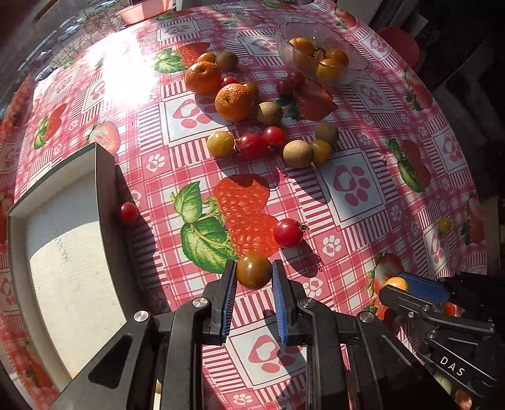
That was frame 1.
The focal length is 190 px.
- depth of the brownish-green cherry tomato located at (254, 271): 10.7 centimeters
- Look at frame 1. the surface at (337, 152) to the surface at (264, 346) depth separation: 4.1 centimeters
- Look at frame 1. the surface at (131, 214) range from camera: 13.2 centimeters
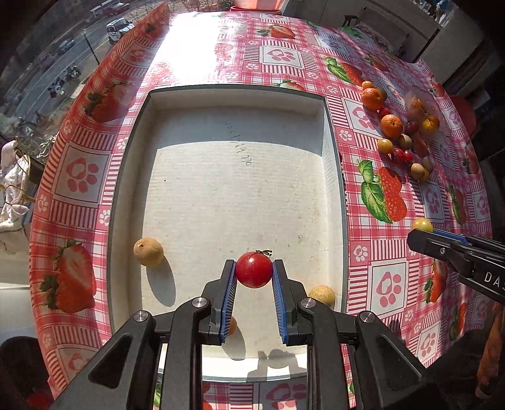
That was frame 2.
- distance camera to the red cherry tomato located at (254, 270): 10.3 centimeters
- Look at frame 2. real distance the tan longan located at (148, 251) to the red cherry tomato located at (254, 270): 9.4 centimeters
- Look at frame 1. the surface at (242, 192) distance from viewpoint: 15.9 centimeters
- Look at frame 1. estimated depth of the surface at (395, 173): 18.4 centimeters
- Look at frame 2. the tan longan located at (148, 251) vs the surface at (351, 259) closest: the tan longan located at (148, 251)
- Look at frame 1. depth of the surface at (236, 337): 13.5 centimeters
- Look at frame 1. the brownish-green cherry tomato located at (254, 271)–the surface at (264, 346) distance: 8.4 centimeters
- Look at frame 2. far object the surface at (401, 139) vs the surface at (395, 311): the surface at (401, 139)
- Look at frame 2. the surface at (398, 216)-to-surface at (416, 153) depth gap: 3.0 centimeters
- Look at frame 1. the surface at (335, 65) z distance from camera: 16.9 centimeters
